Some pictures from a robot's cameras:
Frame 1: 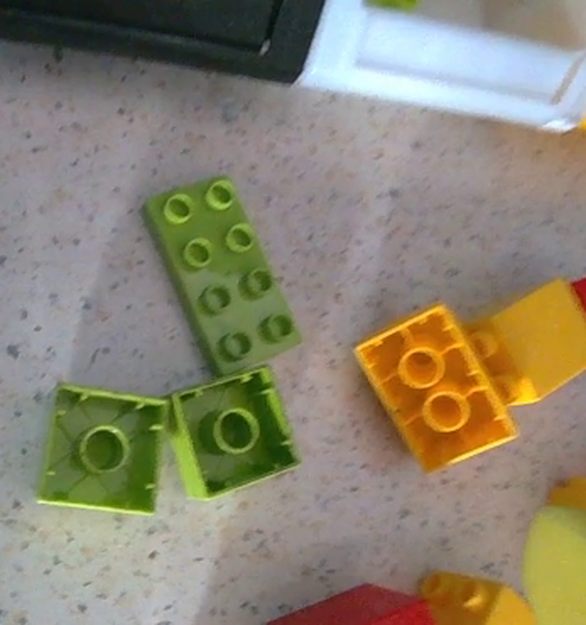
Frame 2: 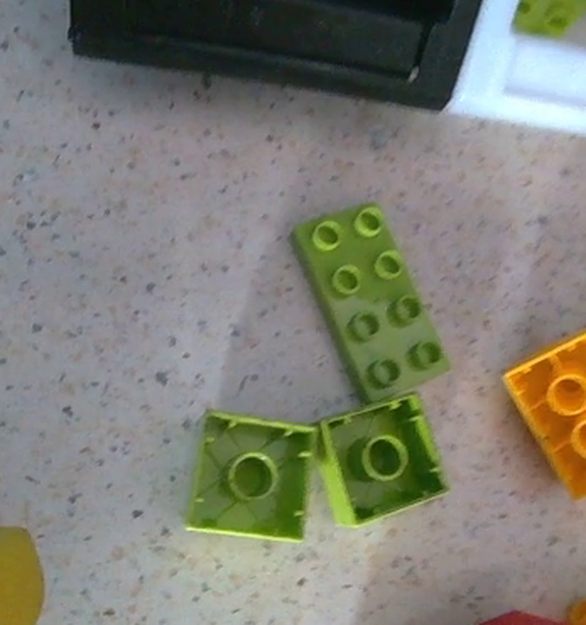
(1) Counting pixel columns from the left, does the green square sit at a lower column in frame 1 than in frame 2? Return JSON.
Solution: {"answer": "yes"}
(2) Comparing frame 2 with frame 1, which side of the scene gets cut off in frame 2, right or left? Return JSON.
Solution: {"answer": "right"}
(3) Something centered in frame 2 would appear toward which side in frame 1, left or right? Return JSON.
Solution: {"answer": "left"}
